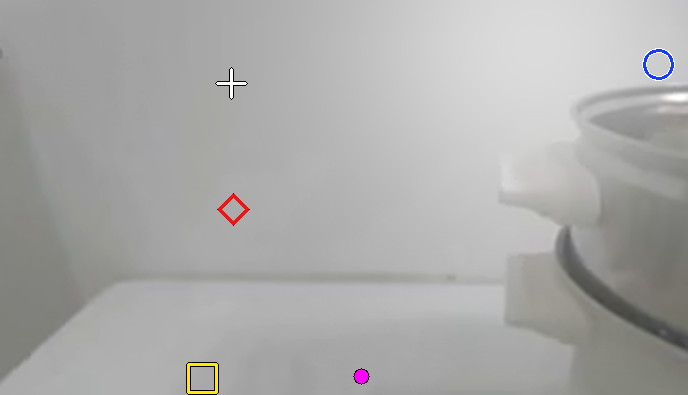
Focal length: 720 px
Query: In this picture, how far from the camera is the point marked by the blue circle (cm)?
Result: 61.4 cm.
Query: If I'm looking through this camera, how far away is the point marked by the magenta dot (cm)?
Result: 53.4 cm.
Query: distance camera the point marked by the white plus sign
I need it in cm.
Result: 67.9 cm.
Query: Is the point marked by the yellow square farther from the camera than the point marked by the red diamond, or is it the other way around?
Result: The point marked by the red diamond.
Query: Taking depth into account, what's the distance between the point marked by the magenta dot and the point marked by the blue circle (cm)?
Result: 37.8 cm.
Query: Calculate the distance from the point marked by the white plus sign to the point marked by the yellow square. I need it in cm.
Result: 27.3 cm.
